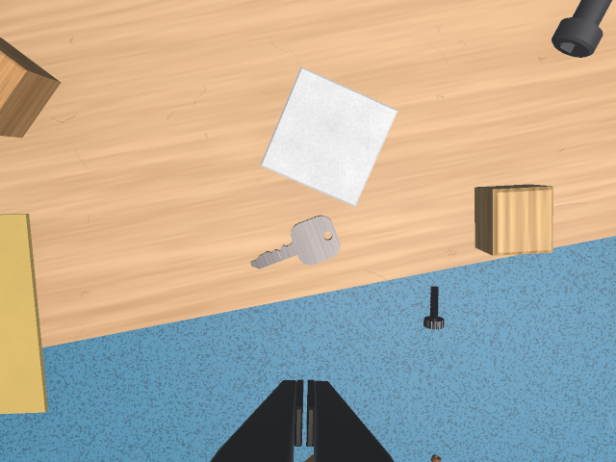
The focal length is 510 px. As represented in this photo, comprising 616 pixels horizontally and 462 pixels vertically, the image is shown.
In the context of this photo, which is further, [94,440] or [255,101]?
[94,440]

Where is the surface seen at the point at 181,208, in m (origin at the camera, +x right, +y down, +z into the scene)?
(-0.059, -0.011, 0.240)

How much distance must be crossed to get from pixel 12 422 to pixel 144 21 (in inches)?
8.03

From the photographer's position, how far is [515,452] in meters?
0.262

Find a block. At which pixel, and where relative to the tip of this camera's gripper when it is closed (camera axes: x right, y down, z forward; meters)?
(328, 137), offset (0.009, -0.083, 0.052)

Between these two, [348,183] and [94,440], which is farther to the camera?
[94,440]

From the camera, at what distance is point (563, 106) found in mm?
238

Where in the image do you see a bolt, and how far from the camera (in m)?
(433, 317), 0.245 m

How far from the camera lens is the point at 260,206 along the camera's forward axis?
240 mm

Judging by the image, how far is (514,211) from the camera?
0.218m

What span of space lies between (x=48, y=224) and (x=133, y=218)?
0.040 metres

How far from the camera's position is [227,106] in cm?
23.4

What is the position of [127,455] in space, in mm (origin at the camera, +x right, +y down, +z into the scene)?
(-91, 113, 258)

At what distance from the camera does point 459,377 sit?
0.256 meters

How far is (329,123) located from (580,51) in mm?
123

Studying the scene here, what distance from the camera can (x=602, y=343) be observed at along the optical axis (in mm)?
256

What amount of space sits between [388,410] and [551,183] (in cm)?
13.6

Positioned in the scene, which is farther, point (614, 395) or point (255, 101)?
point (614, 395)

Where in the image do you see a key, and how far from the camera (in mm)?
(305, 243), 240 mm

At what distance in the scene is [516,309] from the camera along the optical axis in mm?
253
